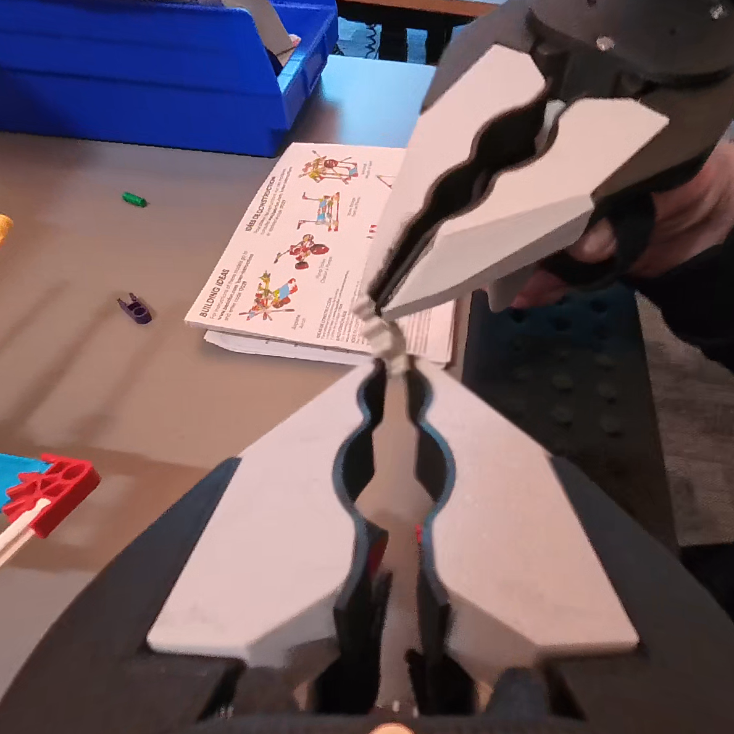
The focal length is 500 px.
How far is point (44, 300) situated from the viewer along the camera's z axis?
0.324 metres

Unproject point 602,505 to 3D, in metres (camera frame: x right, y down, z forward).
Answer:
(0.040, 0.024, 0.080)

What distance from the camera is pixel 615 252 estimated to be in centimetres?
17.0

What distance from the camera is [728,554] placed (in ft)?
0.838

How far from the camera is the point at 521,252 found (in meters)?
0.137

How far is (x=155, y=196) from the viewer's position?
401mm

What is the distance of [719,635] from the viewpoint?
58mm

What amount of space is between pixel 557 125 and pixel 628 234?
1.72 inches

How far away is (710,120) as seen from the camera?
0.475 ft

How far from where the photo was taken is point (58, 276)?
0.339 metres

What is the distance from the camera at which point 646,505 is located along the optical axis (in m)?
0.204

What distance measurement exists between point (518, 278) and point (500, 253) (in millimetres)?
36

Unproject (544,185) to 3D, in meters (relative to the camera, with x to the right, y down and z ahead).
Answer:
(0.050, -0.048, 0.139)

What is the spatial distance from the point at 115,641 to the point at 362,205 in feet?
1.074

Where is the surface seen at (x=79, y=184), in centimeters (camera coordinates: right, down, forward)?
(-21.6, -13.5, 41.2)

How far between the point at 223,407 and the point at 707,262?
24.8 centimetres
